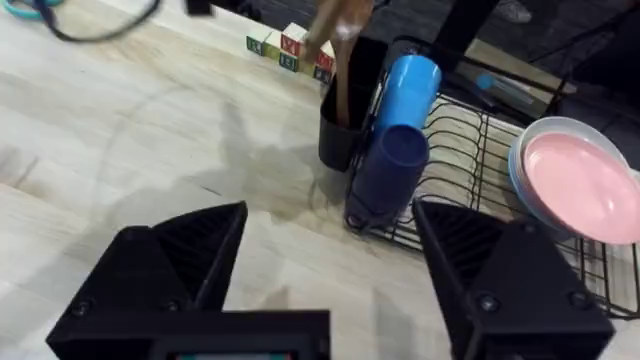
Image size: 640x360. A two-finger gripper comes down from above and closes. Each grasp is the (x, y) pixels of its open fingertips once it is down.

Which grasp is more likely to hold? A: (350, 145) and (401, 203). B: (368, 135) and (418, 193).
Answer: B

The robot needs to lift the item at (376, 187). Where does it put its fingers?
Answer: [[374, 130], [417, 198]]

